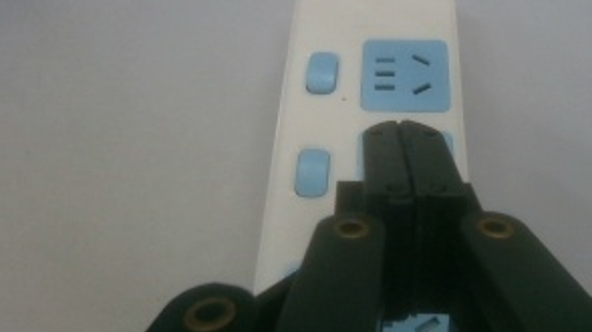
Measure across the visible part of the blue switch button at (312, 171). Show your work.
Physical size ≈ 1.7 cm
Endpoints: (312, 149), (312, 196)
Size in pixels = 196 − 149 = 47 px
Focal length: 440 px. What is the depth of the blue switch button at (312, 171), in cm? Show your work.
Depth = focal length × physical size / size in pixels = 440 × 1.7 / 47 = 15.9 cm
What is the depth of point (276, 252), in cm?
14.5
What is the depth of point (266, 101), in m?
0.20
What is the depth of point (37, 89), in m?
0.21
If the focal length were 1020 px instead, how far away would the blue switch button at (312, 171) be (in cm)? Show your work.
Depth = focal length × physical size / size in pixels = 1020 × 1.7 / 47 = 36.9 cm
